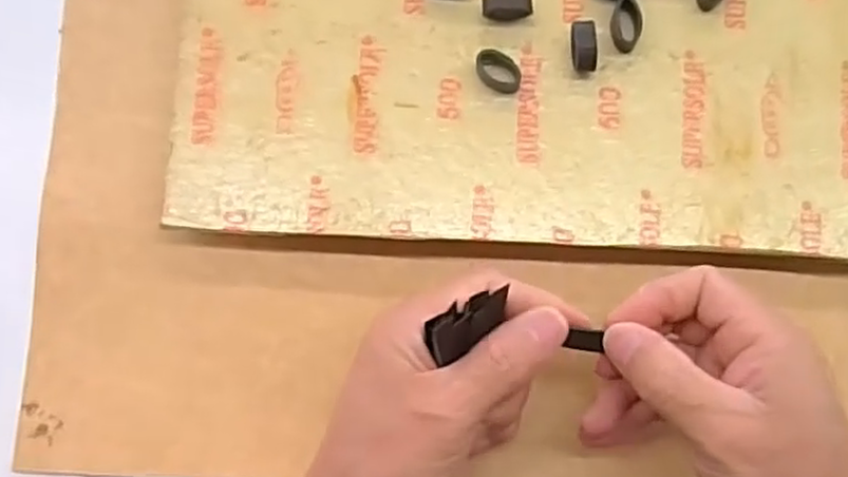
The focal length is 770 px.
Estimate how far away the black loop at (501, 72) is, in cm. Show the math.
Edges: (498, 50), (498, 94)
Real span ≈ 2.0 cm
Apparent span = 94 − 50 = 44 px
Distance = focal length × real span / apparent span = 770 × 2.0 / 44 = 35.0 cm
